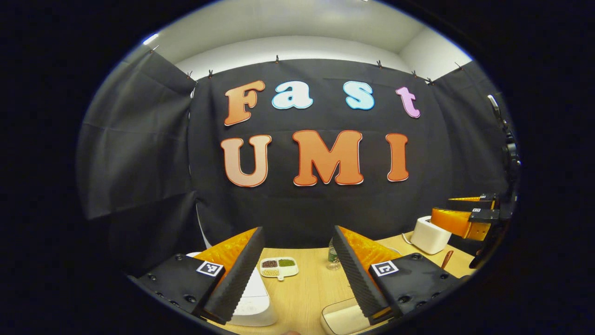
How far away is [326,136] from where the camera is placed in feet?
2.423

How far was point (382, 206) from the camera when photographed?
27.65 inches

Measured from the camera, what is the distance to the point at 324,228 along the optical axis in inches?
29.36

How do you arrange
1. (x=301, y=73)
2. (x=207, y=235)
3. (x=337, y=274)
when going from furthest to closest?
(x=207, y=235)
(x=301, y=73)
(x=337, y=274)

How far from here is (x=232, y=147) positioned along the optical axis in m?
0.834

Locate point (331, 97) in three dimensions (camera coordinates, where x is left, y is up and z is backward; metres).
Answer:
(-0.198, 0.467, -0.740)

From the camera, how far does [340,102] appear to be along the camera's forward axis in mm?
730

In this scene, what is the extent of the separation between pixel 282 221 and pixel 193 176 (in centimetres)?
70.6

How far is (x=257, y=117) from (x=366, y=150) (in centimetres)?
64.4

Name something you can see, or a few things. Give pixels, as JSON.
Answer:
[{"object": "wooden spoon", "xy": [447, 259]}, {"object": "rice cooker", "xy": [251, 303]}, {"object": "bench", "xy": [307, 291]}, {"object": "toaster", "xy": [430, 235]}]

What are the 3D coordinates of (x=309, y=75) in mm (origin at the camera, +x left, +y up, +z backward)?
(-82, 683, -766)

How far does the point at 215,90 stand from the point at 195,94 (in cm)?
21.4

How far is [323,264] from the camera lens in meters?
0.535

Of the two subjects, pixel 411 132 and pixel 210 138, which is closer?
pixel 411 132

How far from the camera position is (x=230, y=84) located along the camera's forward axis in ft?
2.725

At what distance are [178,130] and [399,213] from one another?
153.0cm

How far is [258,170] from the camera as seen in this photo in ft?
2.642

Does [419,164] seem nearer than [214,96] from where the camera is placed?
Yes
